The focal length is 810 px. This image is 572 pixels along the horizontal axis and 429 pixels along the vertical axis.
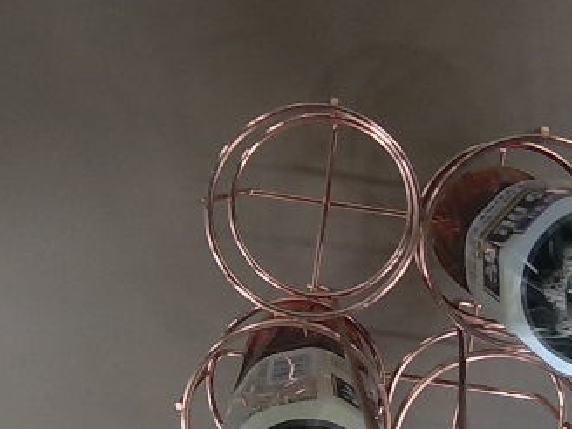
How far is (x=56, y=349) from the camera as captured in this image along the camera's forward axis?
1.619 ft

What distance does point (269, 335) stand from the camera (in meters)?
0.41

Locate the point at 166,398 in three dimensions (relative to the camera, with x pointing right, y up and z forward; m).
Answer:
(-0.072, -0.112, 0.489)

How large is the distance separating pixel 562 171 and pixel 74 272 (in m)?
0.29

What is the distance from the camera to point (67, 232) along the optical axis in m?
0.48

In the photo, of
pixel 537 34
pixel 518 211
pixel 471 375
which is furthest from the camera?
pixel 471 375

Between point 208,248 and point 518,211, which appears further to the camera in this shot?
point 208,248

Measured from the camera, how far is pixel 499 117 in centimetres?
44.2

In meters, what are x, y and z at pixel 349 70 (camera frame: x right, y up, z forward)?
(0.035, 0.078, 0.448)

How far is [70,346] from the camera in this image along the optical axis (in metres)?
0.49

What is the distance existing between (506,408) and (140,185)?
25.0 centimetres

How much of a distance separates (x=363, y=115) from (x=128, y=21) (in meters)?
0.14

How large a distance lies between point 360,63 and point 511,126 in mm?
89

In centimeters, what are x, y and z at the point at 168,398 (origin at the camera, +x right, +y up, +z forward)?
(-7.1, -11.2, 48.9)

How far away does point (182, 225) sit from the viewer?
473 millimetres

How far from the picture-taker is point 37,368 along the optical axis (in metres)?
0.50

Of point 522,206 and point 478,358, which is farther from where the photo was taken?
point 478,358

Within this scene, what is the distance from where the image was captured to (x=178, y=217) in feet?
1.55

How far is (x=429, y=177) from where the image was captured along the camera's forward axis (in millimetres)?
451

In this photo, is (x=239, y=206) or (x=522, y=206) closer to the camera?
(x=522, y=206)

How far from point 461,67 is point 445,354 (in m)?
0.16

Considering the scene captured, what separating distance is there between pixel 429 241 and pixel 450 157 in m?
0.05

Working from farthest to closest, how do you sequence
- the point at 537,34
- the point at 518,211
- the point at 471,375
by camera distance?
the point at 471,375
the point at 537,34
the point at 518,211
